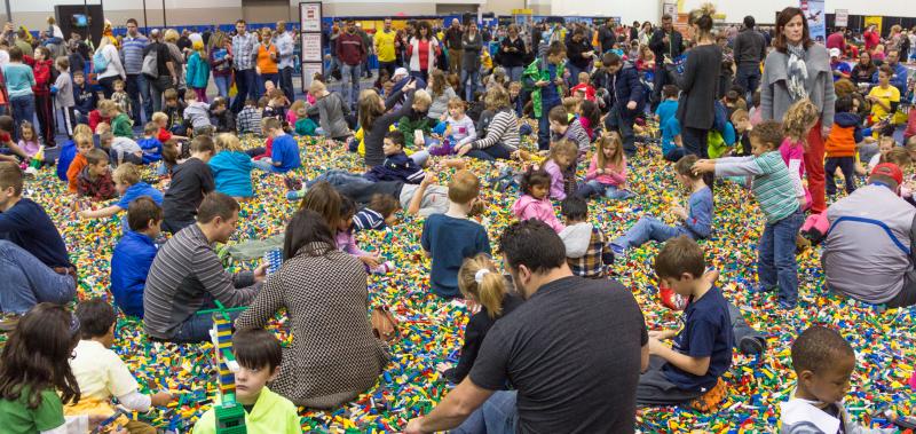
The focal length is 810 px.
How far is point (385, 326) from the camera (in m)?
5.684
